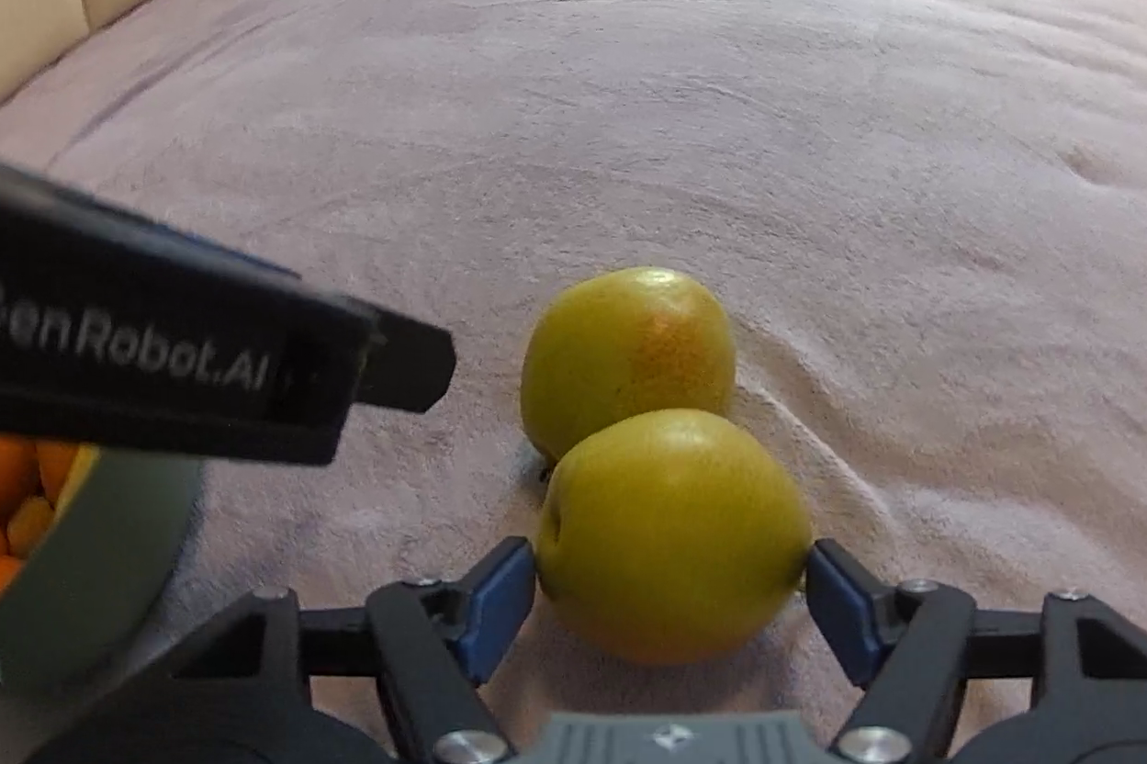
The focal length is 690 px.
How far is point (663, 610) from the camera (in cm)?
12.0
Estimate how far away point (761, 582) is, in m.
0.125
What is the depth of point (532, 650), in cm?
17.5
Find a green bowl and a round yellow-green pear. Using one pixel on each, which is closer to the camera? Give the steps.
Green bowl: pixel (115, 533), depth ≈ 14.1 cm
Round yellow-green pear: pixel (676, 537), depth ≈ 11.9 cm
Compare the depths: 11.9 < 14.1
Closer: round yellow-green pear
